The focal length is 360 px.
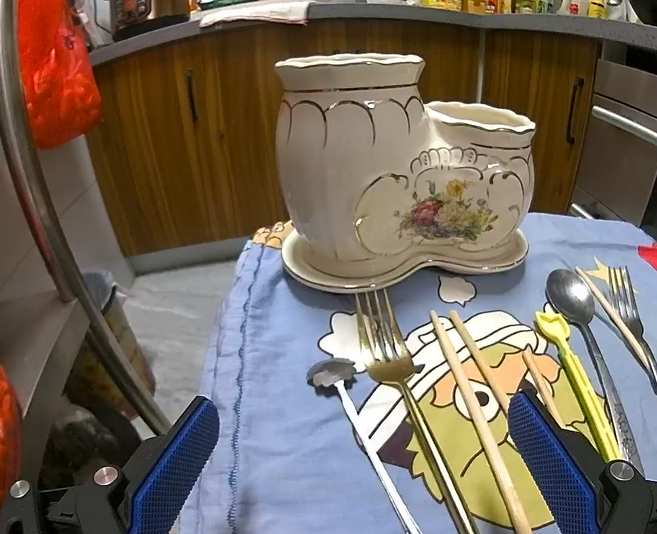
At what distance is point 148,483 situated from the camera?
0.215 ft

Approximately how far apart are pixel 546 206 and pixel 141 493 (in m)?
0.90

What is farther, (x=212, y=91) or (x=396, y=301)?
(x=212, y=91)

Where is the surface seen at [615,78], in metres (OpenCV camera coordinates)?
(0.508, -0.369, 0.437)

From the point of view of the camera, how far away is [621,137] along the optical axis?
46.1cm

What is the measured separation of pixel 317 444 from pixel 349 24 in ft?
3.27

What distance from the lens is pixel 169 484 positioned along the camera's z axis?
74mm

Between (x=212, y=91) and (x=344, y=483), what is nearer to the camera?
(x=344, y=483)

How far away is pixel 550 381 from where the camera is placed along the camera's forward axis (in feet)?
0.57

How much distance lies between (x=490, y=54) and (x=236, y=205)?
893mm

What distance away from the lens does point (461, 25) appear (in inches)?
32.66

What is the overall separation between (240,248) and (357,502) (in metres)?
1.12

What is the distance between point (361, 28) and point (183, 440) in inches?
40.45

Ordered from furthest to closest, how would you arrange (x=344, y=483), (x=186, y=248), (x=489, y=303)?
(x=186, y=248) → (x=489, y=303) → (x=344, y=483)

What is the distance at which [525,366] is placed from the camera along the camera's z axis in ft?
0.61

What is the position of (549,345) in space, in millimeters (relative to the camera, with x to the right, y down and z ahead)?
(140, 49, 195)

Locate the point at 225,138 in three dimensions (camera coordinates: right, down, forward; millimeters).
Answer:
(-301, -370, 968)

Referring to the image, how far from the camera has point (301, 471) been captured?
0.14 metres

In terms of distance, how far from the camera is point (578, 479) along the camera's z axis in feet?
0.19

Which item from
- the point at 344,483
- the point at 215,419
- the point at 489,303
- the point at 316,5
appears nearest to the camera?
the point at 215,419

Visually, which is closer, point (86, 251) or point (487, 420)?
point (487, 420)

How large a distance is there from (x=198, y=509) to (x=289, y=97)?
0.21 metres

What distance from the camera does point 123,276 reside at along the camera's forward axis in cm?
110.4
